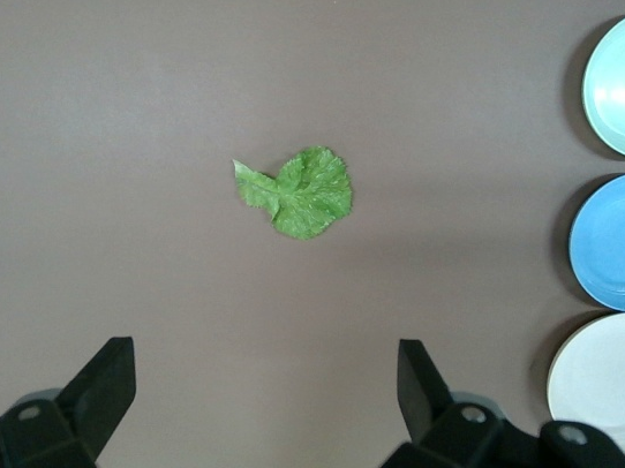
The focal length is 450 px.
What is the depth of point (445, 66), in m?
0.602
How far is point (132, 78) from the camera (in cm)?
60.1
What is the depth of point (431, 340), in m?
0.646
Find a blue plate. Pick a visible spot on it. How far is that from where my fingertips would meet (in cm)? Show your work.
Where the fingertips would meet: pixel (266, 365), depth ~ 16.4 cm
Blue plate: pixel (615, 236), depth ~ 61.8 cm
Forward = object depth - fingertip depth = 61.8 - 16.4 = 45.4 cm
Right of the fingertips ~ 45.9 cm
Down from the fingertips ~ -0.6 cm
Distance = sqrt(forward**2 + right**2 + down**2) = sqrt(45.4**2 + 45.9**2 + (-0.6)**2) = 64.6 cm
